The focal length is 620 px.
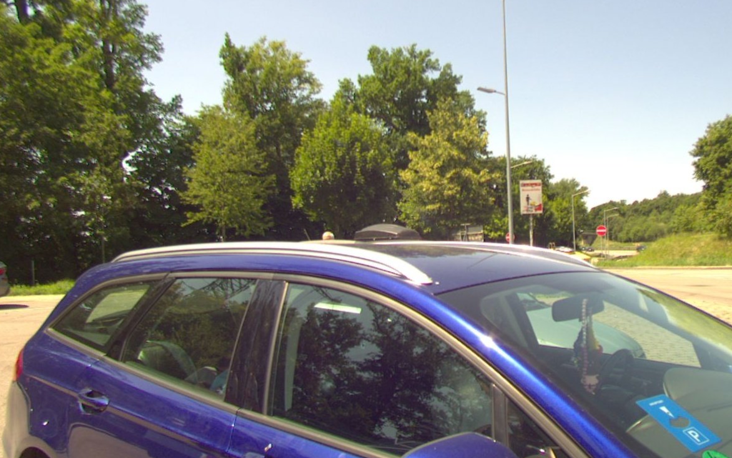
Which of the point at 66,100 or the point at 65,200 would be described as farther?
the point at 66,100

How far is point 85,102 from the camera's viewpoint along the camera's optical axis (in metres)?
33.0

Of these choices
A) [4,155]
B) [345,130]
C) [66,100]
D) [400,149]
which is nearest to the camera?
[4,155]

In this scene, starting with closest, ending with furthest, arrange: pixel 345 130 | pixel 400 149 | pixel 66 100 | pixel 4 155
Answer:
pixel 4 155 → pixel 66 100 → pixel 345 130 → pixel 400 149

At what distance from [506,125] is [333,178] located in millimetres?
11198

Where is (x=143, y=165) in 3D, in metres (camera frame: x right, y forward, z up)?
(-13.42, 39.16, 3.69)

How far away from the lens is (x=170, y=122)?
43900 millimetres

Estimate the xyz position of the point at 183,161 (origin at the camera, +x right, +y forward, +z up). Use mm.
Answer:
(-11650, 41308, 4200)

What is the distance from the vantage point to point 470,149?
25207 mm

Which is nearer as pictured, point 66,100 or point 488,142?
point 488,142

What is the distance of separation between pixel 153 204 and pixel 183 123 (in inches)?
250

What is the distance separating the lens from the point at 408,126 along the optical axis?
234 feet

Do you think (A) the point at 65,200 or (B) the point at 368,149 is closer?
(A) the point at 65,200

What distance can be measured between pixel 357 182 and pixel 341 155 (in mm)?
1818

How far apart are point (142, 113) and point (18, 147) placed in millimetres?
12523

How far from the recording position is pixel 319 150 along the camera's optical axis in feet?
116

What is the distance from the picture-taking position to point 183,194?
39.1 meters

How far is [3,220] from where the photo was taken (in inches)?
1083

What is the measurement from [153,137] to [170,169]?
237cm

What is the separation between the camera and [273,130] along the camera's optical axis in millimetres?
45743

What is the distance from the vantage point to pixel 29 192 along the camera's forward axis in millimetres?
26036

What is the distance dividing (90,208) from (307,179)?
10857 mm

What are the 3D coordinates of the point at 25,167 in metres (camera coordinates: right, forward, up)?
(-15.14, 29.29, 2.69)
